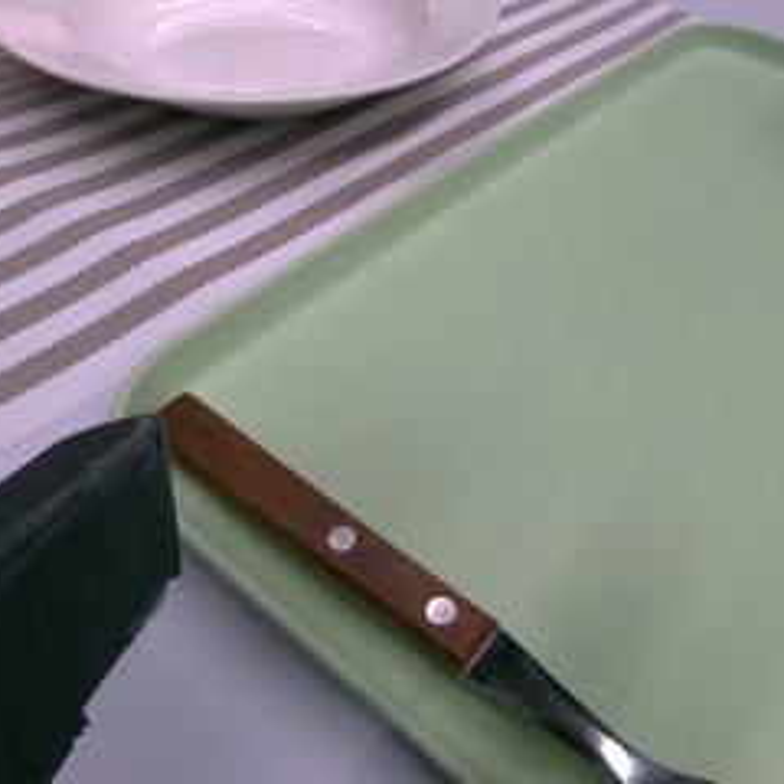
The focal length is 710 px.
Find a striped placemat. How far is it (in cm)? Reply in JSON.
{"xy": [21, 220], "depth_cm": 23.9}
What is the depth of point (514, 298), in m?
0.228
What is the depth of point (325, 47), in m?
0.333
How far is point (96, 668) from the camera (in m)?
0.069
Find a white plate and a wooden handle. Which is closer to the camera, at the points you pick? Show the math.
White plate: at (240, 57), depth ≈ 31.9 cm
Wooden handle: at (364, 563), depth ≈ 15.2 cm
Comparison: 15.2 < 31.9
Closer to the camera: wooden handle
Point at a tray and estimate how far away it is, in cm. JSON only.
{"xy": [586, 367], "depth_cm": 21.1}
